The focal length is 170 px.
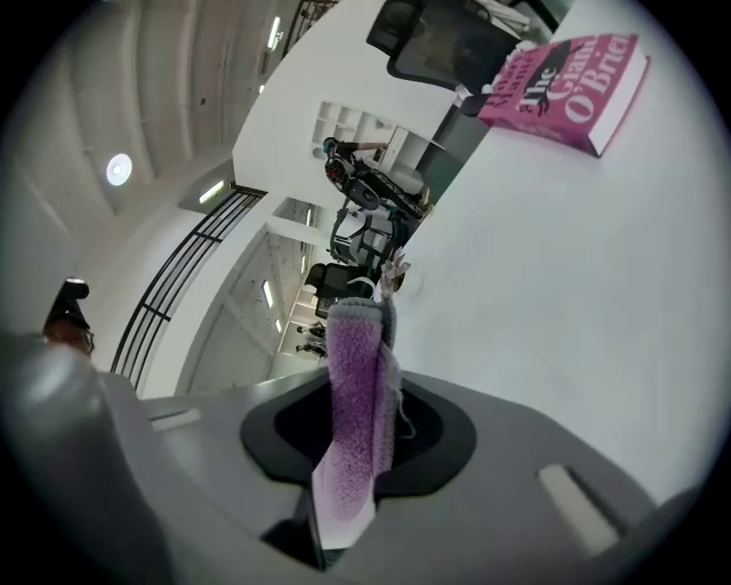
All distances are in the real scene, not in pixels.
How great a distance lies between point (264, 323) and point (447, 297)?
455.3 centimetres

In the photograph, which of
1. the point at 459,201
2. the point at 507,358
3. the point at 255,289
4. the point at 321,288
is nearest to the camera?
the point at 507,358

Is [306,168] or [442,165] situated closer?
[442,165]

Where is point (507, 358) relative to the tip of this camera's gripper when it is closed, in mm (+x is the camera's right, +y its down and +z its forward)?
(137, 12, 16)

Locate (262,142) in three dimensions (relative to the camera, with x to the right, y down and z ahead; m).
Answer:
(-1.871, -2.638, 2.333)

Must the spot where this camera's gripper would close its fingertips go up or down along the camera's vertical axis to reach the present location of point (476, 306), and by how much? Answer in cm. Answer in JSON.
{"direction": "up", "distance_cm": 2.9}

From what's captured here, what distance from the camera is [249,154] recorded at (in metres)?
2.523

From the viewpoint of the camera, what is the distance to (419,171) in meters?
2.643

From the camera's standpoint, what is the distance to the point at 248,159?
2603 millimetres

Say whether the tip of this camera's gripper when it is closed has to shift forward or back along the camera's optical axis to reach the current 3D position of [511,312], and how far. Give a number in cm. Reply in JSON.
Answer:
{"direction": "forward", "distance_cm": 2.8}

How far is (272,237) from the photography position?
3484 mm

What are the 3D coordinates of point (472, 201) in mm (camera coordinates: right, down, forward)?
(170, -133, 230)

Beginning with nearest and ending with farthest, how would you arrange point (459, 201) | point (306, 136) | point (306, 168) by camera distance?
point (459, 201) → point (306, 136) → point (306, 168)

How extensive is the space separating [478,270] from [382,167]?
2488 mm

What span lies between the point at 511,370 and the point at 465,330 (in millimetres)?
70

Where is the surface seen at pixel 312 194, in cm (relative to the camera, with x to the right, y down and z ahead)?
(-107.4, -189.2, 325.9)

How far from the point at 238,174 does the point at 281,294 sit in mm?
2990

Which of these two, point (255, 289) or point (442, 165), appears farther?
point (255, 289)

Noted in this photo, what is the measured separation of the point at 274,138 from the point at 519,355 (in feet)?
12.616

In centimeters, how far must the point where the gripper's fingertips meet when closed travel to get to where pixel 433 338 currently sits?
16.0

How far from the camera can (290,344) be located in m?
3.885

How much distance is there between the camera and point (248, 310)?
11.309 ft

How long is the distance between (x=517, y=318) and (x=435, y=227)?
0.774 ft

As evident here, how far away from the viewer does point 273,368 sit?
360.0cm

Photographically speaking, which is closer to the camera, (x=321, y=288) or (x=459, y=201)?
(x=459, y=201)

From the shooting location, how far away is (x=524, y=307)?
12.3 cm

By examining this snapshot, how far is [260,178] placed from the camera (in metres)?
2.993
